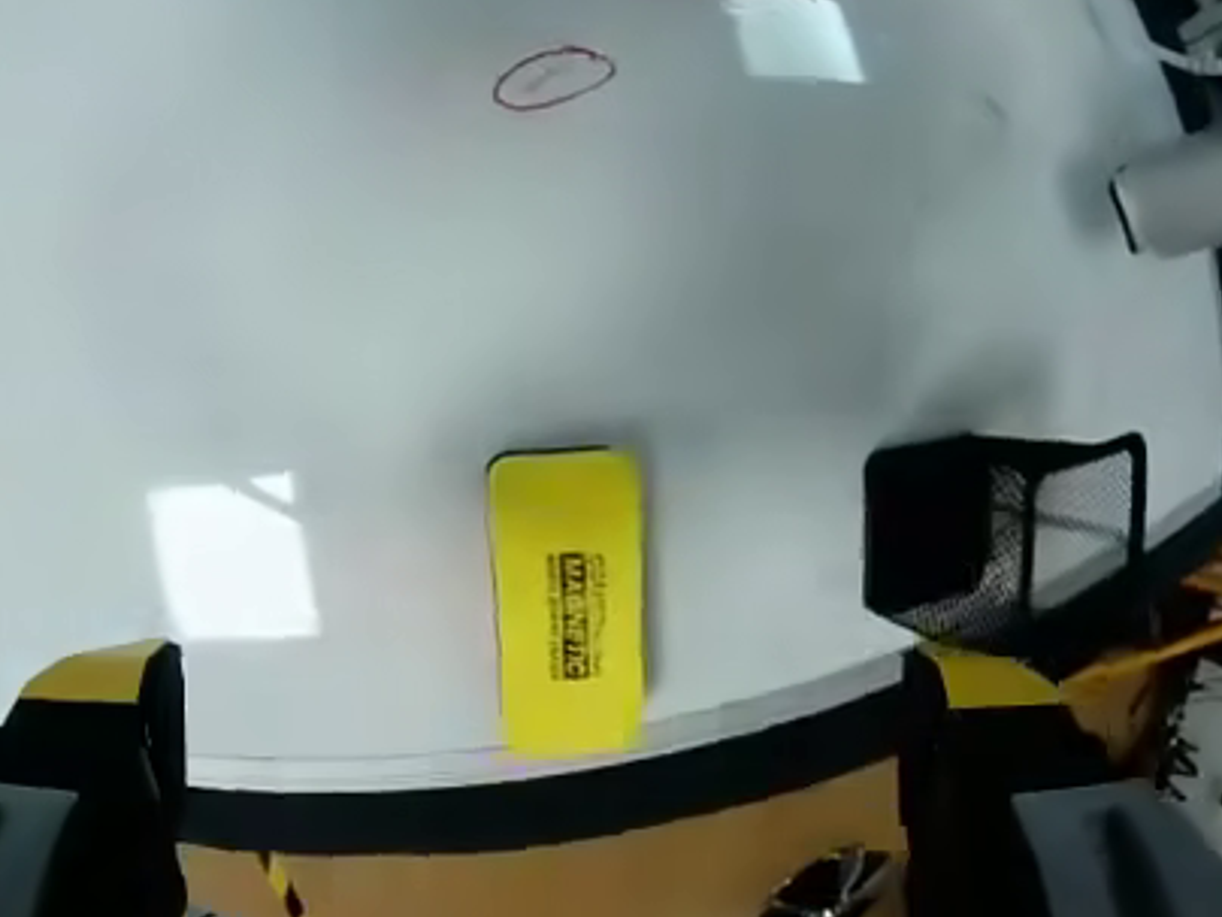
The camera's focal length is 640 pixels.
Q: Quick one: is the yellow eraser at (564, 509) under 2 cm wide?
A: no
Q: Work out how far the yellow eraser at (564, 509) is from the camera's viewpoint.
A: 7.9 in
